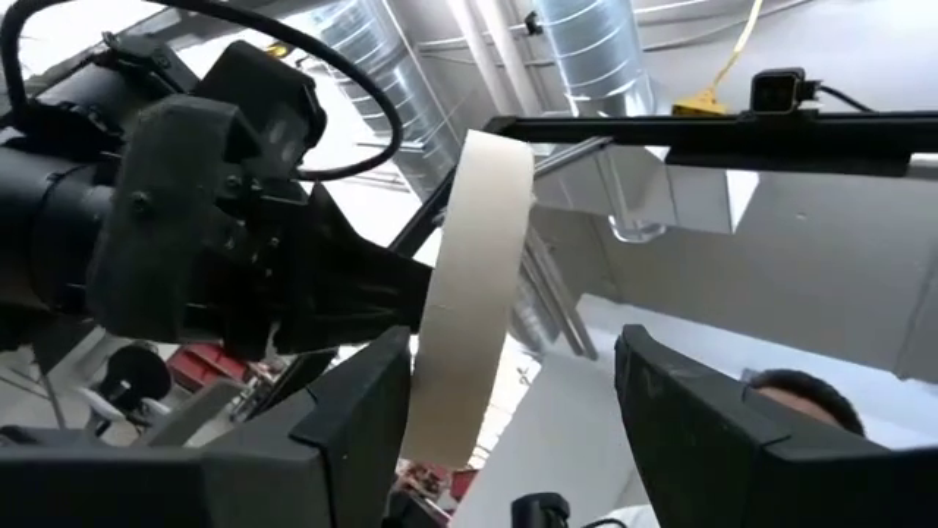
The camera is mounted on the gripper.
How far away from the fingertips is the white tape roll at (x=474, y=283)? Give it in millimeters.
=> 18 millimeters
